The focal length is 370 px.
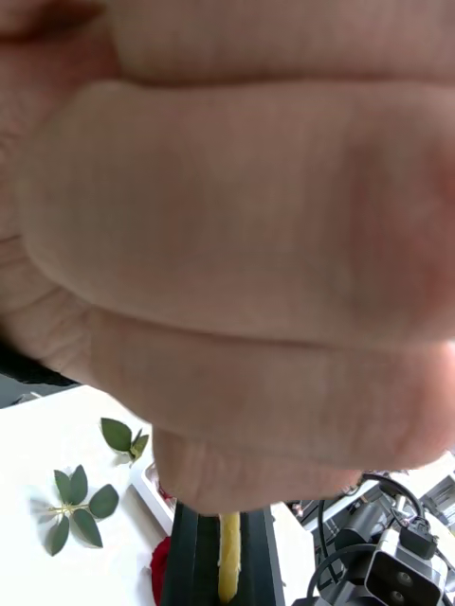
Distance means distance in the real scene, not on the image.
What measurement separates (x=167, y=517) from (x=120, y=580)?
113 mm

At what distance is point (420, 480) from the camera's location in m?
2.17

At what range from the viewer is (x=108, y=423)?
2.169 feet

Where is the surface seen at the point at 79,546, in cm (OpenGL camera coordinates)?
(-18.4, -30.7, -46.1)

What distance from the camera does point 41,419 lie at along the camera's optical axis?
1.823 ft

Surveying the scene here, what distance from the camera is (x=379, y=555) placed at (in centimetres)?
23.6

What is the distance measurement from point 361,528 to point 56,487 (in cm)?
38.6

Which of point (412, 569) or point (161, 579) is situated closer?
point (412, 569)

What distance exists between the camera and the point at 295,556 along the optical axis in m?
0.74

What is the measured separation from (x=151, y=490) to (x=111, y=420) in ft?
0.48

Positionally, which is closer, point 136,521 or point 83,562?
point 83,562

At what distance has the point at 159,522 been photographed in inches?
22.79

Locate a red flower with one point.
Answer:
[161,571]

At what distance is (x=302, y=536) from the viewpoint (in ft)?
2.57

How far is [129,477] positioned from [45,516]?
0.19m

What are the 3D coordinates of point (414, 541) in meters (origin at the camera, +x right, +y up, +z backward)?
(0.125, -0.157, -0.242)

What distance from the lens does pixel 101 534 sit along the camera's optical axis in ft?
1.65
